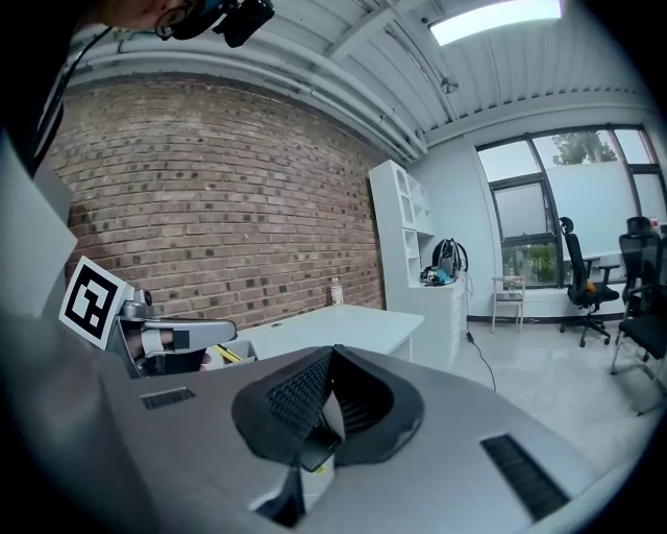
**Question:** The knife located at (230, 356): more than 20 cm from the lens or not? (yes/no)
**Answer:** yes

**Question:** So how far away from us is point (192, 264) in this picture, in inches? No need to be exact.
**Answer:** It's about 23 in away.

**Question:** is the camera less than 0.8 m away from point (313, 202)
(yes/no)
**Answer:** no

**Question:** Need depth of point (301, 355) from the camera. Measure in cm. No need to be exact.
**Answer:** 9 cm or so.

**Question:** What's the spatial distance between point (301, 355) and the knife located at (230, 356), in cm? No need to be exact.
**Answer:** Around 36 cm.

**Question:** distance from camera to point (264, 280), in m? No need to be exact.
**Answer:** About 0.80 m from the camera.

